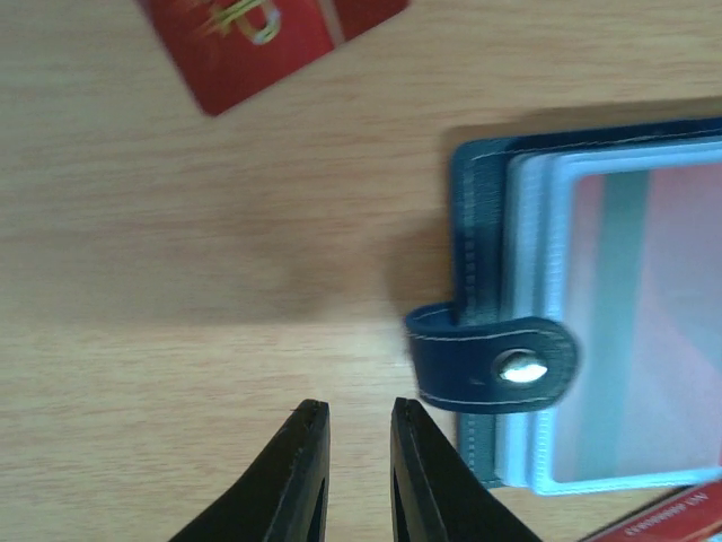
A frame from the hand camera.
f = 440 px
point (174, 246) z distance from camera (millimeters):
112
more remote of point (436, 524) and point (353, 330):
point (353, 330)
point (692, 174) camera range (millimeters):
97
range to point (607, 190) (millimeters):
98
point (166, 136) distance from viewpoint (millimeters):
104
